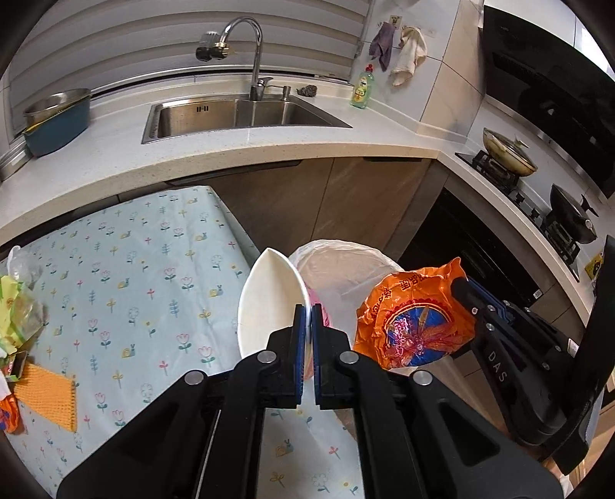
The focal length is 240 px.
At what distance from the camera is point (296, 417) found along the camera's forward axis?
0.629ft

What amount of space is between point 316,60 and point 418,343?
3.914 ft

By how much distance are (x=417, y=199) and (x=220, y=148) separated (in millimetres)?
848

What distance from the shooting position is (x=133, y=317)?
22.0cm

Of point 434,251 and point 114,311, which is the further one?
point 434,251

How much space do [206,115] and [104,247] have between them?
26.16 inches

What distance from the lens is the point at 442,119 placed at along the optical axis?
84.8 cm

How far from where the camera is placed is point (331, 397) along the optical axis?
65 mm

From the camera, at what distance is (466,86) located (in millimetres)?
745

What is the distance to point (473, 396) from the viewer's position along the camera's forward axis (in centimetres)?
81.2

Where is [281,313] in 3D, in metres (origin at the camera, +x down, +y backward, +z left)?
(0.045, -0.161, 0.018)

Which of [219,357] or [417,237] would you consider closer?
[219,357]

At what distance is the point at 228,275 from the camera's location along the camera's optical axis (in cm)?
29.2

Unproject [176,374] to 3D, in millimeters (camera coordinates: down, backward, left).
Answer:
(131, -194, 138)

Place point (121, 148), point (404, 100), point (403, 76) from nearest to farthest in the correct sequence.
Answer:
point (121, 148)
point (403, 76)
point (404, 100)

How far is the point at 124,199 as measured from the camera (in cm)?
35.3

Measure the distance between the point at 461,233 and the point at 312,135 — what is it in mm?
697

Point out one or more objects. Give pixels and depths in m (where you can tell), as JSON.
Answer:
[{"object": "yellow-green bag", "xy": [15, 311]}, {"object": "floral cloth", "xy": [127, 276], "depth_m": 0.252}, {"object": "bin", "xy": [338, 261], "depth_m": 0.422}, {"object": "pink-and-white paper cup", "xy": [269, 303]}, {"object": "orange mesh cloth", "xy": [50, 395]}, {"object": "wrapper", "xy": [415, 323], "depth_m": 0.188}]
